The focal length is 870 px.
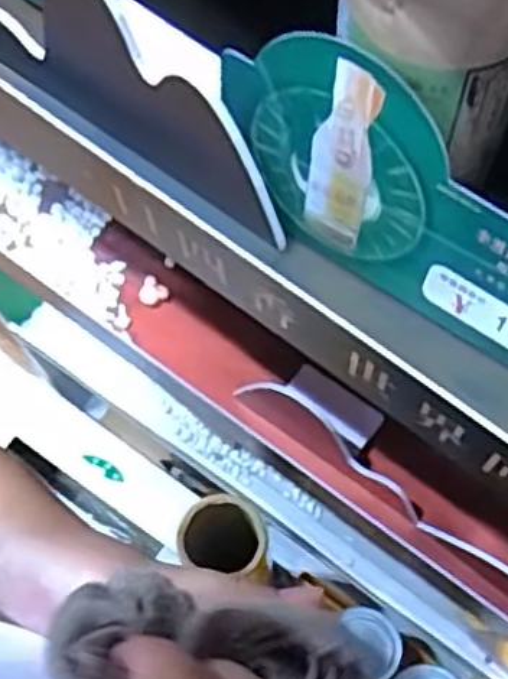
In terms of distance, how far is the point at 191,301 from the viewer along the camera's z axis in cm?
76.3

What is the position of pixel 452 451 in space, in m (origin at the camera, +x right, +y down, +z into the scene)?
(0.164, 0.092, 0.706)

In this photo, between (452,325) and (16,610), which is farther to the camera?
(452,325)

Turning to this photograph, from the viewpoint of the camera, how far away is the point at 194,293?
0.76m

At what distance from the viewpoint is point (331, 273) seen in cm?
41.6

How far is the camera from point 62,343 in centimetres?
109.4

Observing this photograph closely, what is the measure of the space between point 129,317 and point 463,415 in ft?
1.45

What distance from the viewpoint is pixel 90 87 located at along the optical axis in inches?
16.72

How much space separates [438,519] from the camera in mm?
688

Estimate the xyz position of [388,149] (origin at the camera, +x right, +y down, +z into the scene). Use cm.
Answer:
(5.1, -6.8, 34.0)

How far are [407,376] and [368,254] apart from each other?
0.06 m

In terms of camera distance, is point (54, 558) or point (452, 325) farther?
point (452, 325)

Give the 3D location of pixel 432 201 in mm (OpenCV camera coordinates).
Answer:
(68, -51, 345)

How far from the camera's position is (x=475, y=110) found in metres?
0.33

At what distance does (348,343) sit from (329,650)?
160 millimetres

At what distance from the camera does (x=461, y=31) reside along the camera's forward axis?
0.29m

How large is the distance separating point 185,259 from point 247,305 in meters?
0.04

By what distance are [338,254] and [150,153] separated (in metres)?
0.10

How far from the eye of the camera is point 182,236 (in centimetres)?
43.1

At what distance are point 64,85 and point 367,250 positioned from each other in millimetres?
163
